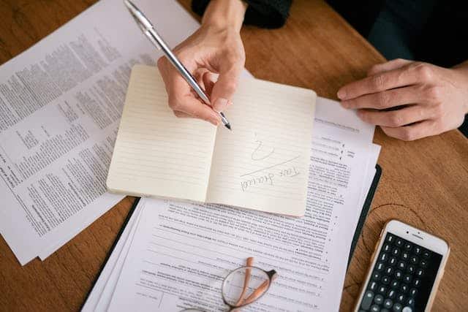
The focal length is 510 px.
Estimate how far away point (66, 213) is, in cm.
48.1
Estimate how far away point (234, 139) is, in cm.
49.9
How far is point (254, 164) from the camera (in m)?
0.494
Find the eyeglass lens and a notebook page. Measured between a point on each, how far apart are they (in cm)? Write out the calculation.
Eyeglass lens: at (245, 286), depth ≈ 46.5 cm
Notebook page: at (264, 149), depth ≈ 50.0 cm
Offset across the image ≈ 12.6 cm
Depth offset = 50.0 - 46.5 = 3.5 cm
Total distance = √(offset across the image² + depth offset²) = √(12.6² + 3.5²) = 13.1 cm
